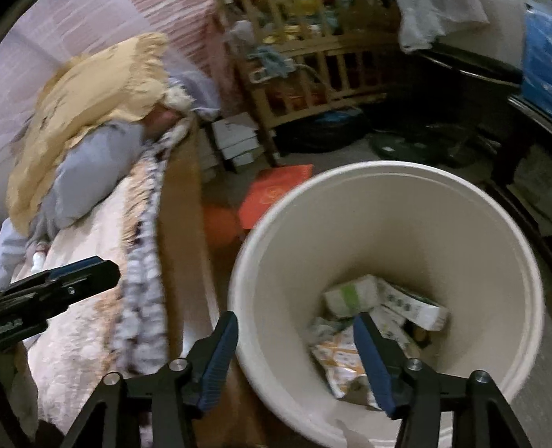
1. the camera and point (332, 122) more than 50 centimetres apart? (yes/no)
Yes.
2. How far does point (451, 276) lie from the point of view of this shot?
Point (451, 276) sits 24.7 centimetres from the camera.
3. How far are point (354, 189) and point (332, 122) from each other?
Point (332, 122) lies at a distance from point (354, 189) of about 85.7 centimetres.
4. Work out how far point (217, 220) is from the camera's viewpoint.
Looking through the camera, point (217, 220) is about 33.4 centimetres away.
